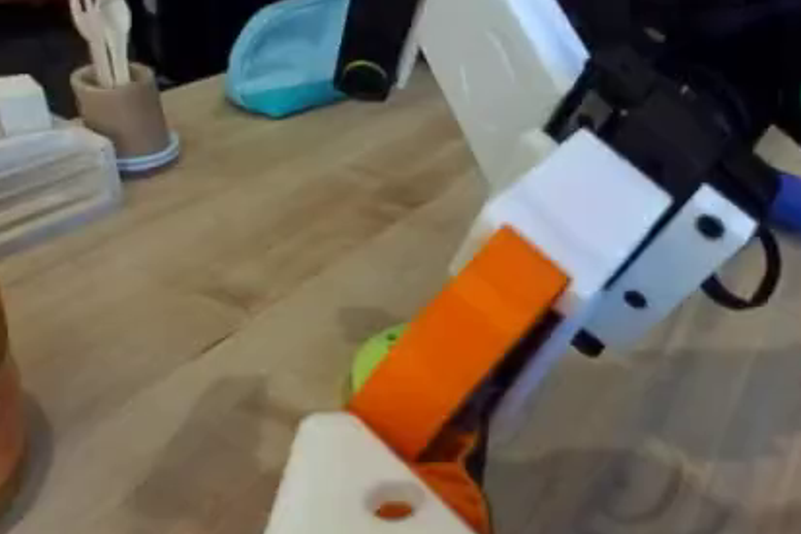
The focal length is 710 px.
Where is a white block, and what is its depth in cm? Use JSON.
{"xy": [16, 92], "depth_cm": 46.9}
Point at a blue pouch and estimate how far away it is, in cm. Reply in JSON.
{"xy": [284, 55], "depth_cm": 66.7}
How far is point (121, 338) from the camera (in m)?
0.409
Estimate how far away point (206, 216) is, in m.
0.526
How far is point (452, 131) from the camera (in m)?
0.712
